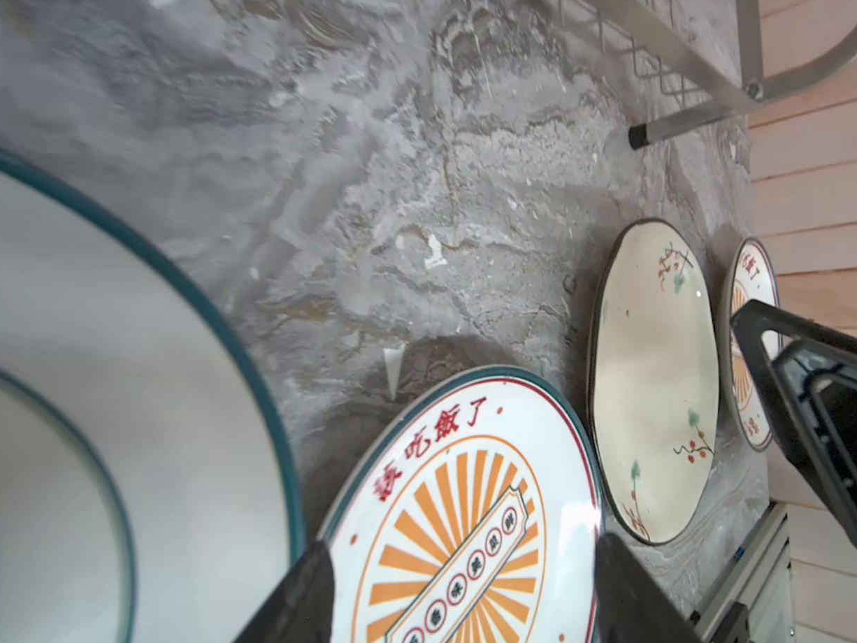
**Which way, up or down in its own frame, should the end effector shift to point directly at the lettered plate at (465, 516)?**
Down.

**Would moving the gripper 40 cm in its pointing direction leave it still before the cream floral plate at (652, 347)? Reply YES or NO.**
NO.

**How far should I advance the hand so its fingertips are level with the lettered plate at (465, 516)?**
7.3 cm.

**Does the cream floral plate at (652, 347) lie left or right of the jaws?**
Right.

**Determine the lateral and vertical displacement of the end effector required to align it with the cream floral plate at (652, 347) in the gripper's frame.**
13.5 cm to the right, then 9.9 cm down.

